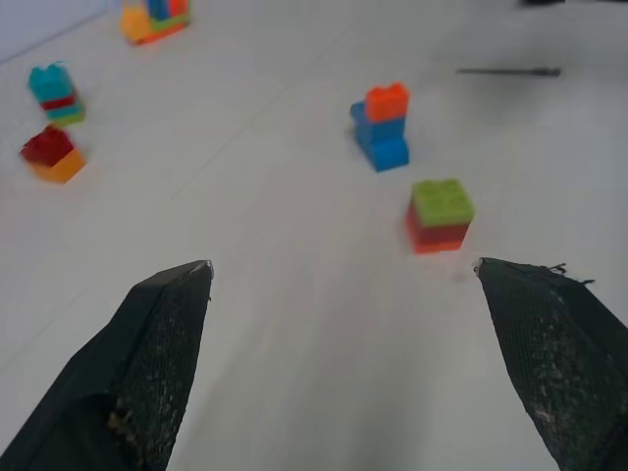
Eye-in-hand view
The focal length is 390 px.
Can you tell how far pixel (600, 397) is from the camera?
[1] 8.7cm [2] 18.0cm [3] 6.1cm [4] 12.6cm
[3]
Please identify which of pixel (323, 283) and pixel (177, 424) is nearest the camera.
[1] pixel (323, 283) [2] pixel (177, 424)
[2]
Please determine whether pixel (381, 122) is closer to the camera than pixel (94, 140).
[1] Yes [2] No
[1]
